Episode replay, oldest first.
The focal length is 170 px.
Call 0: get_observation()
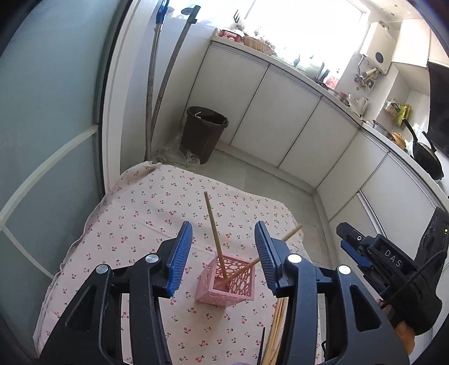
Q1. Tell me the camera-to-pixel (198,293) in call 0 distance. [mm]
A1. 280

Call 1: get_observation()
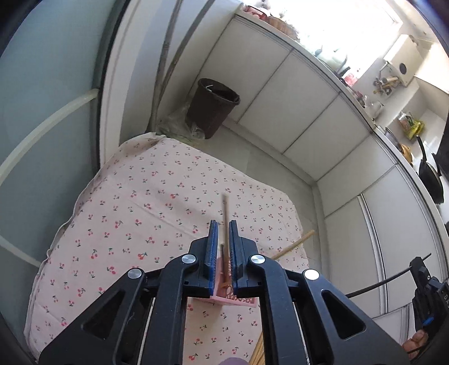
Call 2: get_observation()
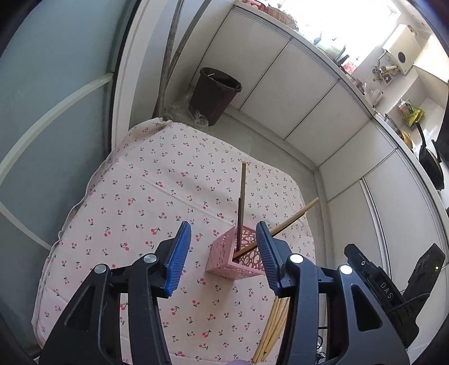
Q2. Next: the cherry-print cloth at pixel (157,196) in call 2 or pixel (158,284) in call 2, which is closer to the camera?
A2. pixel (158,284) in call 2

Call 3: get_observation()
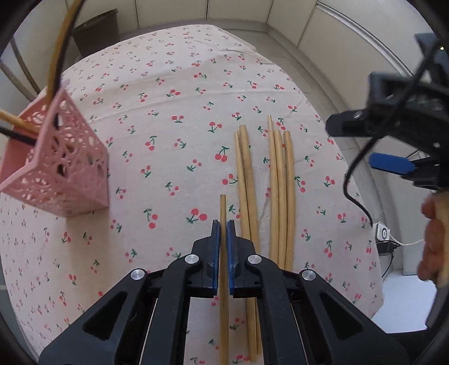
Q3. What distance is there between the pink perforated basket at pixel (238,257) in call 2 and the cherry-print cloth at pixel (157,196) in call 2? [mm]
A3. 200

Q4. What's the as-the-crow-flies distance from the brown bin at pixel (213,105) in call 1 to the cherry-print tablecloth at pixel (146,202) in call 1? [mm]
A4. 651

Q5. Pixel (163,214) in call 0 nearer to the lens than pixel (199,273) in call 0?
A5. No.

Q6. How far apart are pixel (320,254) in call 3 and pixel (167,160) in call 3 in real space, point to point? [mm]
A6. 182

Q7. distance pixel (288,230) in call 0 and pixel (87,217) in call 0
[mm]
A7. 587

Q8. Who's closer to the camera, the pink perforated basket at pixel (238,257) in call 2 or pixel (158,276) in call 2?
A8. pixel (158,276) in call 2

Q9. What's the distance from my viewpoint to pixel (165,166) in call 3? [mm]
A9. 160

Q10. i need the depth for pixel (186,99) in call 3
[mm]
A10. 190

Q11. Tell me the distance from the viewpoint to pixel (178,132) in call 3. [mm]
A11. 174

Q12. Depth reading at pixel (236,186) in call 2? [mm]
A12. 450

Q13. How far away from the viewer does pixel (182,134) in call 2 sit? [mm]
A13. 477

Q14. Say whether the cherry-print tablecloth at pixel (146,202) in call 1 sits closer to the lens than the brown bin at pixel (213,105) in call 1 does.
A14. Yes.

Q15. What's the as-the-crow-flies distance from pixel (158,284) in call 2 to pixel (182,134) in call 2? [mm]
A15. 463

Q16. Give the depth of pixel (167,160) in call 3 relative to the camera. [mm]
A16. 162

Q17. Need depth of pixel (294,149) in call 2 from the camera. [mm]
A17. 1266

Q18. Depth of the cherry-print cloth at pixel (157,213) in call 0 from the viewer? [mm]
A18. 399

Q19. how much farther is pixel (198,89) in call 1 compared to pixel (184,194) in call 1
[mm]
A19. 421

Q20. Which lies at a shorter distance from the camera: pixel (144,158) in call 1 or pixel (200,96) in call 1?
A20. pixel (144,158) in call 1

